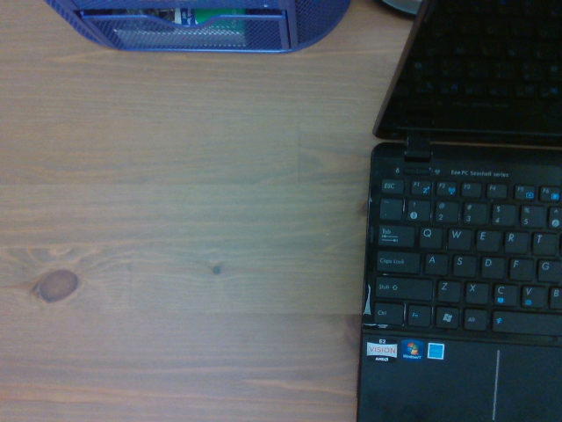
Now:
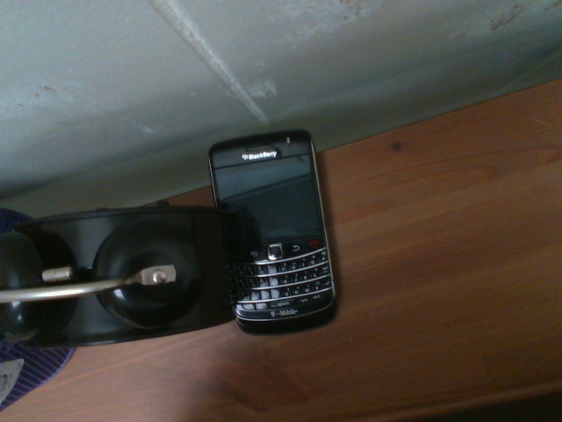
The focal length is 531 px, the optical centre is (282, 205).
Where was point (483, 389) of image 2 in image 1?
out of view
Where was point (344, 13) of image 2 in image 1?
out of view
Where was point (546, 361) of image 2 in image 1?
out of view
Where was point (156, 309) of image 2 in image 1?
out of view
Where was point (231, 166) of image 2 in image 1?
out of view
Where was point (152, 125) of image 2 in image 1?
out of view
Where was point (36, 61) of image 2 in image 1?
out of view
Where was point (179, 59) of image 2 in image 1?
out of view
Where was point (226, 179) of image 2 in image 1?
out of view
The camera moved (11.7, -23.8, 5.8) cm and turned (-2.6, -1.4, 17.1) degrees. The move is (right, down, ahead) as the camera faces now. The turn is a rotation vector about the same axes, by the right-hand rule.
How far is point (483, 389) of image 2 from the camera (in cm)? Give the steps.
Match in image 1: out of view, so can't triangulate
Estimated depth ≈ 29.0 cm
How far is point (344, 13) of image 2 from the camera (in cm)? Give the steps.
Match in image 1: out of view, so can't triangulate
Estimated depth ≈ 18.3 cm
